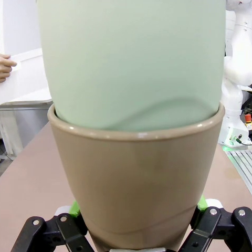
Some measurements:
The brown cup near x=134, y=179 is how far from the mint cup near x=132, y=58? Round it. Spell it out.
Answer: Four centimetres.
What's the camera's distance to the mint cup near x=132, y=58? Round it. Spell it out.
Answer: Five centimetres.
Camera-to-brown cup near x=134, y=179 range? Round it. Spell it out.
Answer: Seven centimetres.
